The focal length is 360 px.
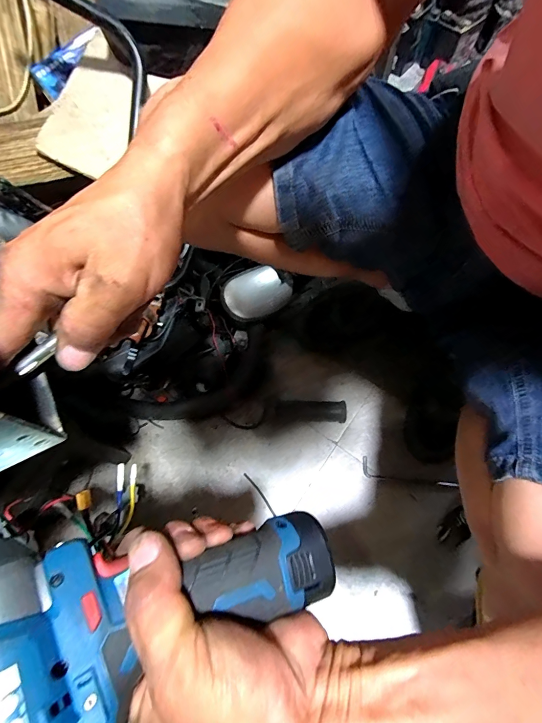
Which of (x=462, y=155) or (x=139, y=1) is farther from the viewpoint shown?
(x=139, y=1)

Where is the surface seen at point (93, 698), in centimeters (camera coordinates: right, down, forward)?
(-7.6, 14.3, 15.3)

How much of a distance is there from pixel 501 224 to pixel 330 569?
295mm

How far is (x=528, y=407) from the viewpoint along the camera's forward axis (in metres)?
0.29

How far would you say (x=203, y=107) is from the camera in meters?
0.21

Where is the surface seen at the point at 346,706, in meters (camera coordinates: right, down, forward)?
(0.033, 0.154, 0.160)

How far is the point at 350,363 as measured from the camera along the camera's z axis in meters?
0.64

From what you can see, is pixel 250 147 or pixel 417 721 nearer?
pixel 417 721

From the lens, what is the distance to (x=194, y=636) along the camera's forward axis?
0.16 metres

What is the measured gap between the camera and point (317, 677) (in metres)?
0.17

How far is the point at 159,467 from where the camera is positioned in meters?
0.58

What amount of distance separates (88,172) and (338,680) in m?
0.69

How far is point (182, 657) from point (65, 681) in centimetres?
5.3

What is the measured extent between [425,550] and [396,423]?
7.73 inches

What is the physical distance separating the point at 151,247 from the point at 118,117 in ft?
1.76

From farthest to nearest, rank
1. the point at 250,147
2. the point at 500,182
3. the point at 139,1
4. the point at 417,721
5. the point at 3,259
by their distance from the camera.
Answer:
the point at 139,1, the point at 500,182, the point at 250,147, the point at 3,259, the point at 417,721

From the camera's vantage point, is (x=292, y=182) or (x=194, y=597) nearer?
(x=194, y=597)

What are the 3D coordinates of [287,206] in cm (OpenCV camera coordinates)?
(1.5, -13.7, 31.9)

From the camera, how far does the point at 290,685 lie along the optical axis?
0.16 m

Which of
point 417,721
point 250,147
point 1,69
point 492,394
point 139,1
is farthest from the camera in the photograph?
point 1,69

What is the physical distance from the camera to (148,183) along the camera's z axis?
0.645ft

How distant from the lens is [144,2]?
509mm

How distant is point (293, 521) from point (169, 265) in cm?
17.2
